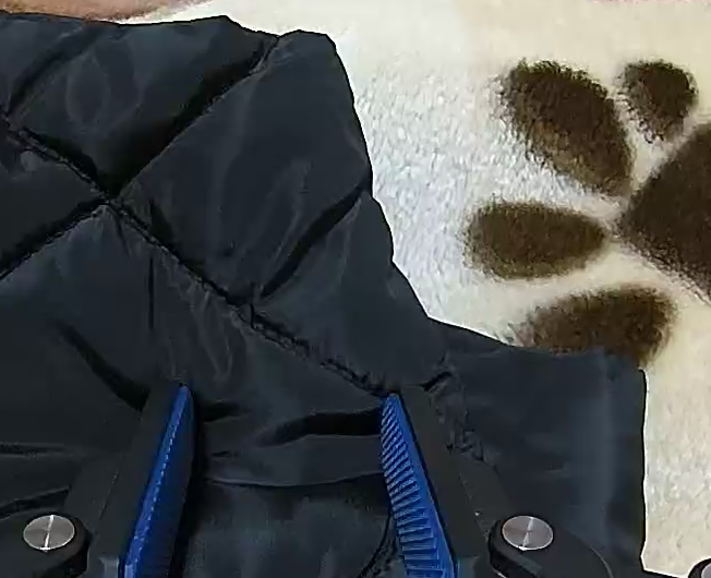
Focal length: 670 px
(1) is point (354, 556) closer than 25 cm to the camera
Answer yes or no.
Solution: yes
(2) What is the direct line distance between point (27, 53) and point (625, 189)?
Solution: 16.5 cm
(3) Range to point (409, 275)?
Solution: 17.1 cm
